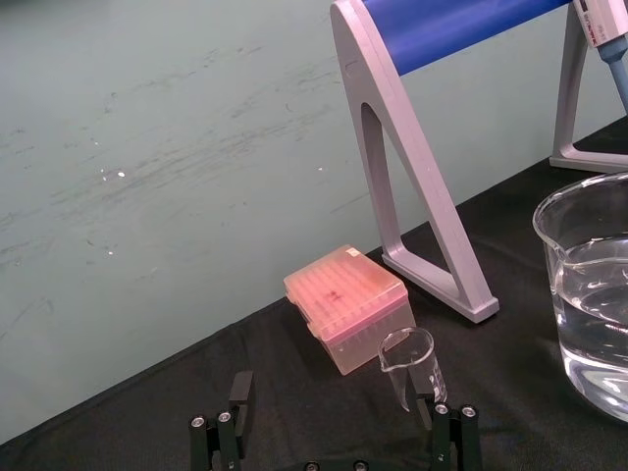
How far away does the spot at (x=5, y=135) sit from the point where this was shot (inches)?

Around 20.6 inches.

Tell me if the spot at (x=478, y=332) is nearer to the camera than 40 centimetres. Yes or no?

yes

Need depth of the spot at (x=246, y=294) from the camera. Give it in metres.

Somewhere near 0.715 metres.

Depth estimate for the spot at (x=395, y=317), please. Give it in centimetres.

Estimated at 29.7 centimetres.

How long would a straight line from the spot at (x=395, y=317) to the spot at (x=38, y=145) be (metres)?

Just about 0.541 metres.

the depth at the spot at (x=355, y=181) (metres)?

Its depth is about 0.712 metres.

